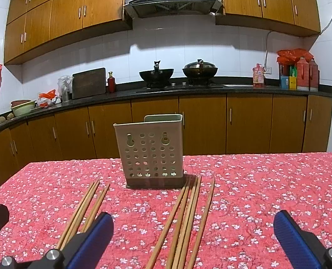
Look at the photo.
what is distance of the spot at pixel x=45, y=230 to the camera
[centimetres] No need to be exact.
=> 28 cm.
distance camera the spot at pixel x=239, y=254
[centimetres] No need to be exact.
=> 21 cm.
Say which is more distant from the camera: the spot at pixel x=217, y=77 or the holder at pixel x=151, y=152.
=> The spot at pixel x=217, y=77.
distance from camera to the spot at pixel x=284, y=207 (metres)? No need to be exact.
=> 0.28 m.
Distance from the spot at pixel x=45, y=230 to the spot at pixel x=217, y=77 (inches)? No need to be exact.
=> 80 in.
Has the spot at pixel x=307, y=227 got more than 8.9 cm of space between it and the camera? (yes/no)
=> Yes.
